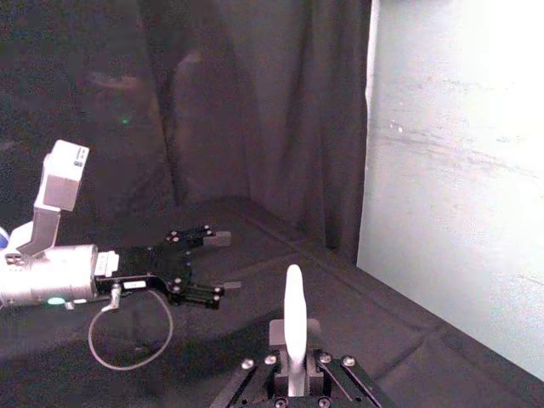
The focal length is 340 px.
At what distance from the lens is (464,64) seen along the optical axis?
2.122 feet

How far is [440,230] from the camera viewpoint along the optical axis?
0.770m

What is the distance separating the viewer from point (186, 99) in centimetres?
76.8

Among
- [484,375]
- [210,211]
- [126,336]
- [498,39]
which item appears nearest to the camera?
[484,375]

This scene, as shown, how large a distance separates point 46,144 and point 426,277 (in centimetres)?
91.6

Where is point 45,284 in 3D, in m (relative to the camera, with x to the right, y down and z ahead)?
(-0.223, 0.079, 0.327)

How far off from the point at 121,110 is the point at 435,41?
2.217ft

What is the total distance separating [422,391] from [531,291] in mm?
442

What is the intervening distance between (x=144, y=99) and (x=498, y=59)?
702 millimetres

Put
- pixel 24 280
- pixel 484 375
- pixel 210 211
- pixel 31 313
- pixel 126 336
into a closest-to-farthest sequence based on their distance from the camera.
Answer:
pixel 24 280
pixel 484 375
pixel 126 336
pixel 31 313
pixel 210 211

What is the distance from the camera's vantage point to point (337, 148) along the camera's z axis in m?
0.878

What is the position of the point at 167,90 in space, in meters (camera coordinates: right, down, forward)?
(-0.233, -0.255, 0.743)

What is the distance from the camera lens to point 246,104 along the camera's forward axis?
0.821m

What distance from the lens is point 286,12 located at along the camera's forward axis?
2.491 ft

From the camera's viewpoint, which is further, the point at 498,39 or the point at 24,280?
the point at 498,39

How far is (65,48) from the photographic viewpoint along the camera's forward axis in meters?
0.636

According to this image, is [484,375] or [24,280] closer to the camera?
[24,280]

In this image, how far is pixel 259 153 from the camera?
880 millimetres

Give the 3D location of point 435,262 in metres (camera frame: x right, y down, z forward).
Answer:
(0.394, 0.138, 0.799)

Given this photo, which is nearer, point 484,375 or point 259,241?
point 484,375

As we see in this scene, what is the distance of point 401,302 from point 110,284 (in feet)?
1.277

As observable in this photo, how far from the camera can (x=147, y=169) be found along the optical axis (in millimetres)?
794

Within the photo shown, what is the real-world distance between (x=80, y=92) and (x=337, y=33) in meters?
0.579
